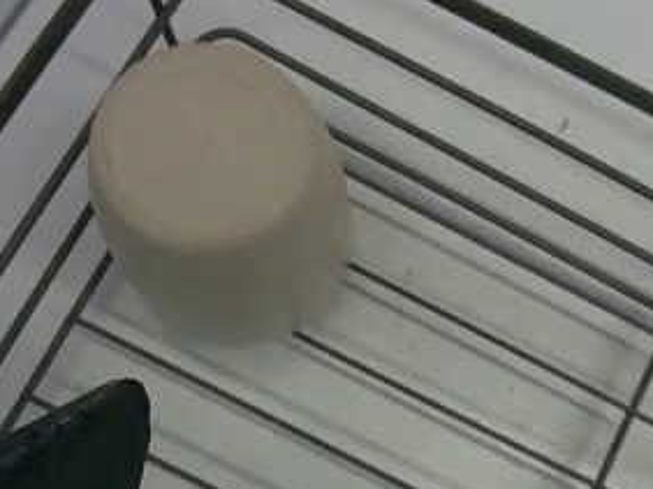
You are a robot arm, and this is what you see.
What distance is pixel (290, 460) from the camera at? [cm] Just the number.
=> 33.1
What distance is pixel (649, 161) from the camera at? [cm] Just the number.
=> 36.1
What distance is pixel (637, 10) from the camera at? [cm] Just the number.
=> 37.6
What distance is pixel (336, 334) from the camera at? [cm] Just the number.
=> 34.2
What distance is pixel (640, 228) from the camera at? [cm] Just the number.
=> 35.4
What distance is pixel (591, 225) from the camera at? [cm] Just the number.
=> 35.2
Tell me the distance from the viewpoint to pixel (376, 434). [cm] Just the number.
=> 33.4
